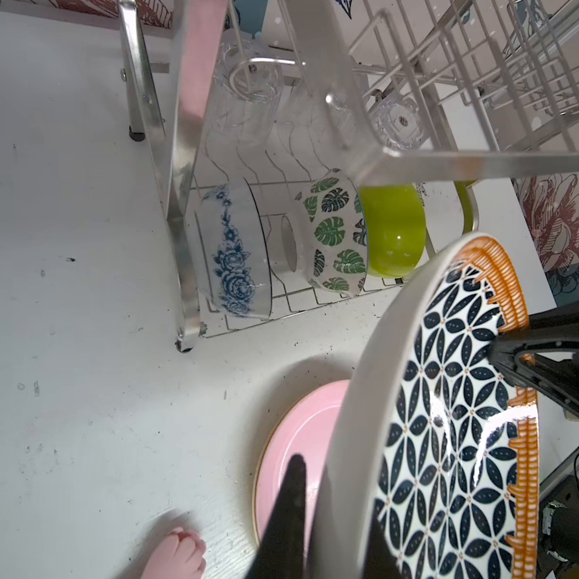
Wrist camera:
If this photo were printed and then turned round through a full circle, which side would the lime bowl at 392,230 be on, right or left? right
Counting pixel columns from the left edge, does the dish rack at 179,200 come after the middle column? no
In normalised coordinates running from -1 at the left edge to +1 at the right edge, is the lime bowl at 392,230's horizontal coordinate positive or negative? positive
